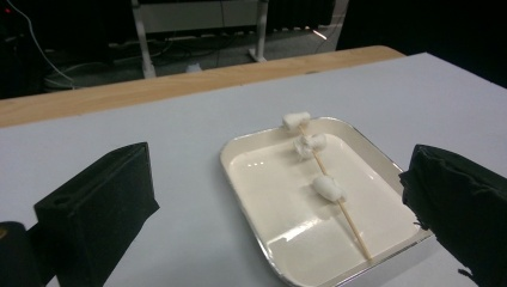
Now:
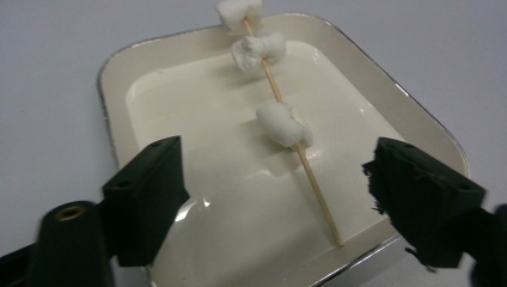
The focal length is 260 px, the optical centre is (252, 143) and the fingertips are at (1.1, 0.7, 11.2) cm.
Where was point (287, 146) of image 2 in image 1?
[333, 201]
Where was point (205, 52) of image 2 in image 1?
[271, 141]
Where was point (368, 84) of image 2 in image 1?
[376, 163]
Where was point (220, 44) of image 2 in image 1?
[281, 137]
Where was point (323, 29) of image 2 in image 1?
[345, 128]
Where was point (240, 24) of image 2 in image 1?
[297, 127]
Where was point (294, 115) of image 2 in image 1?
[335, 182]
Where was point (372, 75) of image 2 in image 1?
[378, 158]
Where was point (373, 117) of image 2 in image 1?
[381, 183]
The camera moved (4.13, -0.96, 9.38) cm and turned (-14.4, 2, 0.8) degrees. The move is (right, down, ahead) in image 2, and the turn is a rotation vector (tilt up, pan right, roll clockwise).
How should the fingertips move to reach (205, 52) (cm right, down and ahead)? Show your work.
In image 1: (271, 141)
Lens distortion: small
Without the rotation = (271, 141) rotated by (14.4, -2, -0.8) degrees = (262, 74)
Disparity in x = 262 - 205 = 57 px
Pixels from centre = 262 - 252 = 10 px
Depth = (focal length * move right - pixels from centre * move ahead) / disparity = (260 * 4.13 - 10 * 9.38) / 57 = (1073.8 - 93.8) / 57 = 980 / 57 = 17.2 cm
Right of the camera = (x - centre x) * depth / focal length = (205 - 252) * 17.2 / 260 = -3.1 cm
Down from the camera = (y - centre y) * depth / focal length = (52 - 143) * 17.2 / 260 = -6.0 cm
Offset = (right, down, depth) - fingertips = (-3.1, -6.0, 17.2) - (1.1, 0.7, 11.2) = (-4.2, -6.7, 6.0) cm
Between the fingers? no
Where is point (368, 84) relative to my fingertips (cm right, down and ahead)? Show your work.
In image 1: (376, 163)
Lens distortion: small
Without the rotation = (376, 163) rotated by (14.4, -2, -0.8) degrees = (366, 96)
Disparity in y = 96 - 84 = 12 px
Pixels from centre = 96 - 143 = -47 px
Depth = (focal length * move down - pixels from centre * move ahead) / disparity = (260 * (-0.96) - (-47) * 9.38) / 12 = (-249.6 - (-440.86)) / 12 = 191.26 / 12 = 15.9 cm
Right of the camera = (x - centre x) * depth / focal length = (368 - 252) * 15.9 / 260 = 7.1 cm
Down from the camera = (y - centre y) * depth / focal length = (84 - 143) * 15.9 / 260 = -3.6 cm
Offset = (right, down, depth) - fingertips = (7.1, -3.6, 15.9) - (1.1, 0.7, 11.2) = (6.0, -4.3, 4.7) cm
Between the fingers? no
